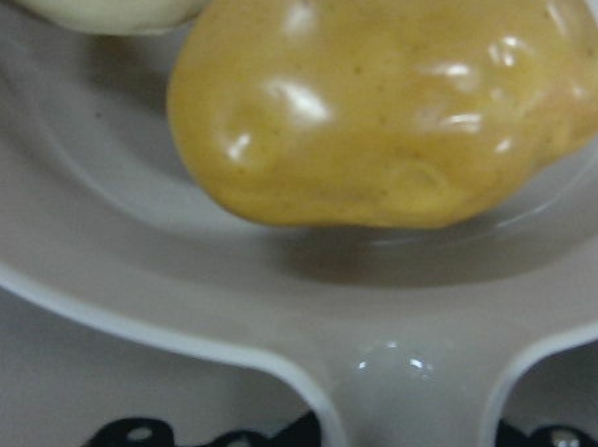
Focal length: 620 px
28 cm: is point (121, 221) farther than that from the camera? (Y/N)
N

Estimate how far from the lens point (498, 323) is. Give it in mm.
136 mm

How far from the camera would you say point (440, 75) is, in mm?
122 mm

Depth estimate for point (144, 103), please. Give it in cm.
17.3 cm

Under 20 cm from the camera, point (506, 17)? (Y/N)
Y

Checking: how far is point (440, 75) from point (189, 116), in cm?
5.2 cm

